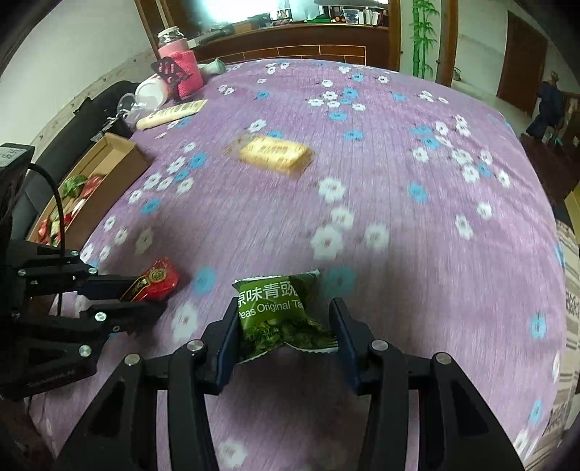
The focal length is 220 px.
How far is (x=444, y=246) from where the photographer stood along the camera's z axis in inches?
5.15

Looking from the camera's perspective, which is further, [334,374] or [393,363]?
[334,374]

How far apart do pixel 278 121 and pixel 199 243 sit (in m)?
0.178

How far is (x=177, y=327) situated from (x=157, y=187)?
0.528 ft

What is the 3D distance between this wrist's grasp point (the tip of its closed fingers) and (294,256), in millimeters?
34

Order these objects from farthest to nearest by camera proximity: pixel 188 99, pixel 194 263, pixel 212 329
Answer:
pixel 188 99
pixel 194 263
pixel 212 329

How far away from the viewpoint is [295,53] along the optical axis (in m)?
0.739

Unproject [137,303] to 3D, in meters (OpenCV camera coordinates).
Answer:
(-0.100, 0.039, 0.121)

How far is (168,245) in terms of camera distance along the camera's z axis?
0.169 meters

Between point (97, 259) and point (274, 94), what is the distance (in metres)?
0.328

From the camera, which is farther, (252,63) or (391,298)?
(252,63)

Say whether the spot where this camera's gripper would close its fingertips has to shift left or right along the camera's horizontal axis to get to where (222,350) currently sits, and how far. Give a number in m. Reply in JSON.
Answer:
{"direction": "left", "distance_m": 0.026}

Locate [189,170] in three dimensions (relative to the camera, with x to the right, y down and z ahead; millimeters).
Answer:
(-107, -80, 217)

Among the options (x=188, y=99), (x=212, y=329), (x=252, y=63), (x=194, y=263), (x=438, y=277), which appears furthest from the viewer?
(x=252, y=63)

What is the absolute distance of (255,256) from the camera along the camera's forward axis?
0.495ft

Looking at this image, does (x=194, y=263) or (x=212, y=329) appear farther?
(x=194, y=263)

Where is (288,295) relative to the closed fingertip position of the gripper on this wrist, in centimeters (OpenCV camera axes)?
(0.0, -1.2, -2.5)

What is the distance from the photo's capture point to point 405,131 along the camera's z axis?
20.2 centimetres

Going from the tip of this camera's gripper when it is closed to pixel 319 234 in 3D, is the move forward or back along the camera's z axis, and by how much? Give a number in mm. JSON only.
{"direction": "forward", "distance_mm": 23}

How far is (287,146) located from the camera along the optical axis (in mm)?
194

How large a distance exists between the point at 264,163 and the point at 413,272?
0.153 m

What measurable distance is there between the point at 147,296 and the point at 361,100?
0.329 metres

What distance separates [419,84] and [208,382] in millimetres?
470

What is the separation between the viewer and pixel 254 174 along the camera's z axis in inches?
7.70

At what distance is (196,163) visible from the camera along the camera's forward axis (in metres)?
0.221

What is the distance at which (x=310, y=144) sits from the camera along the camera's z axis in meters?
0.208

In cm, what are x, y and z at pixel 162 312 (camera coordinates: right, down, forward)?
(-8.9, 4.9, 13.7)
